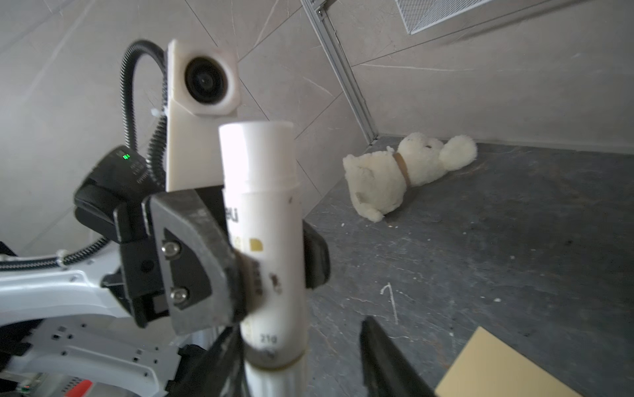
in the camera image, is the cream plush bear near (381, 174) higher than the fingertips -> yes
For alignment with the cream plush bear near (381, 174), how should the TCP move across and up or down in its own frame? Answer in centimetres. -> 17.8 cm right, 8.7 cm down
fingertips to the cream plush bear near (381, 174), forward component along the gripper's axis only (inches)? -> 15.5 in
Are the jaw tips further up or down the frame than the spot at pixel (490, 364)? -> up
